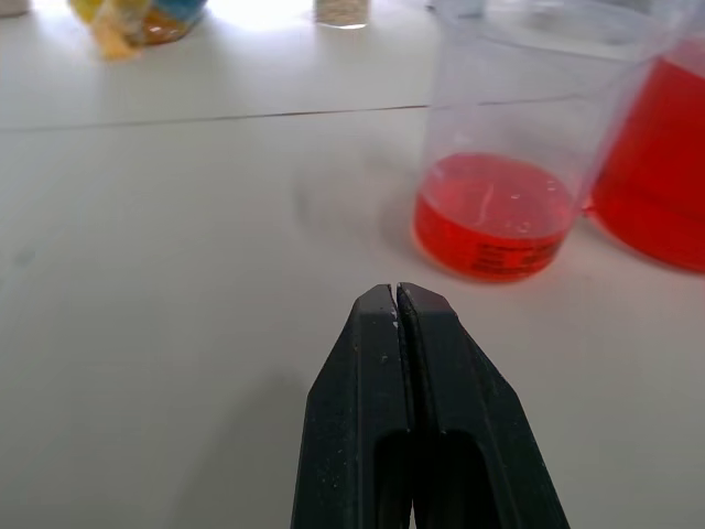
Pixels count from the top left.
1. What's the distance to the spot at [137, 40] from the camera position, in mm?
375 mm
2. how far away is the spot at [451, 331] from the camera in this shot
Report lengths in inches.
2.8 in
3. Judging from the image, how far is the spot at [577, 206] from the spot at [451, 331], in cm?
13.2 cm
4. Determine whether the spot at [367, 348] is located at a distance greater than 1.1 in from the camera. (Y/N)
Y
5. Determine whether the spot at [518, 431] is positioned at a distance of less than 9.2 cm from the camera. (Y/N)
Y
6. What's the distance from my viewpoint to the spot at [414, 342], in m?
0.071 m
